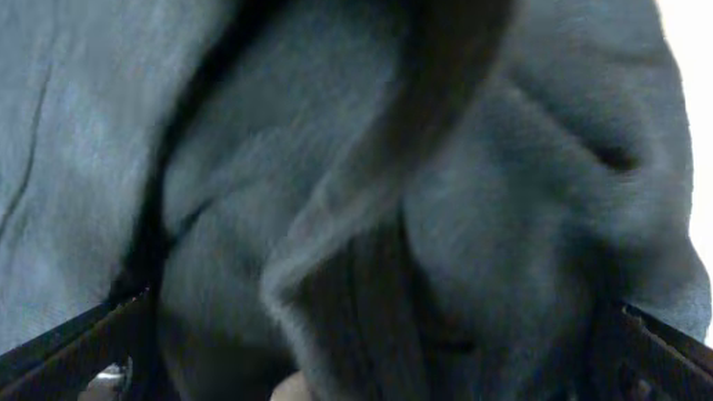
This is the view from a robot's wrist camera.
I need the offset from my fingertips to the dark cloth at (564,162) along my own left/right, up/down and forward/back axes. right: 3.6 centimetres, up: 3.4 centimetres, forward: 0.5 centimetres
